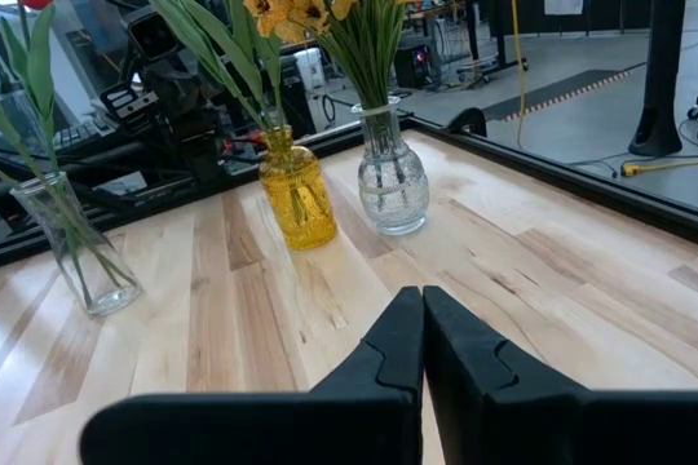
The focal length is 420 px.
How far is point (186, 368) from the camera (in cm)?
33.6
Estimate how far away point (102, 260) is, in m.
0.445
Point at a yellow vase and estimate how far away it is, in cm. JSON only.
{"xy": [288, 169], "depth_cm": 42.9}
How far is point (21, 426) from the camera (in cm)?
31.9
